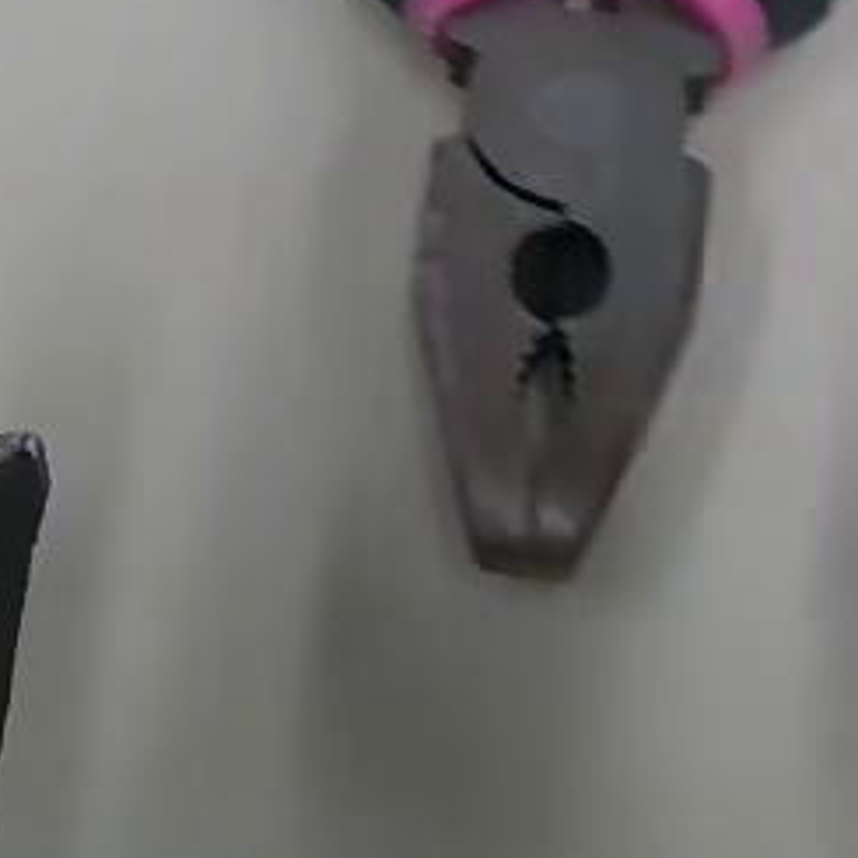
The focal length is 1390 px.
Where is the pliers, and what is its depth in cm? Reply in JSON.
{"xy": [576, 253], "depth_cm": 13.3}
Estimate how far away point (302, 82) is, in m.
0.151
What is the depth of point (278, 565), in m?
0.135
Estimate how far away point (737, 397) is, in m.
0.137
